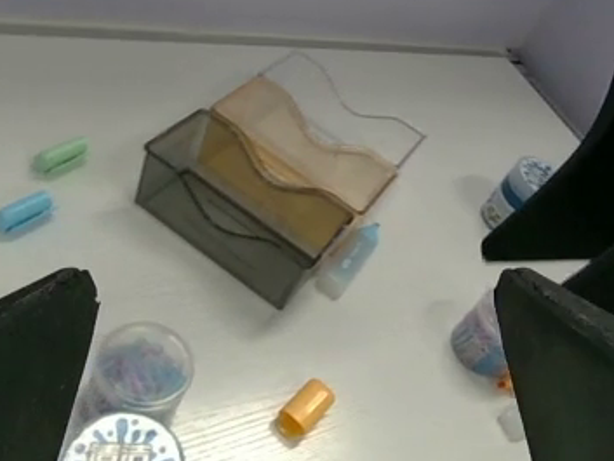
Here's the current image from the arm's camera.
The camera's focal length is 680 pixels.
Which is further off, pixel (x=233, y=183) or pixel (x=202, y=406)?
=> pixel (x=233, y=183)
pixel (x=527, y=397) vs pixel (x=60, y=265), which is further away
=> pixel (x=60, y=265)
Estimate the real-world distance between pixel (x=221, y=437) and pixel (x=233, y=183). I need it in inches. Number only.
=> 9
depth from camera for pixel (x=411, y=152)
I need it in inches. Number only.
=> 30
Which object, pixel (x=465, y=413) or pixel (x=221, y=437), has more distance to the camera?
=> pixel (x=465, y=413)
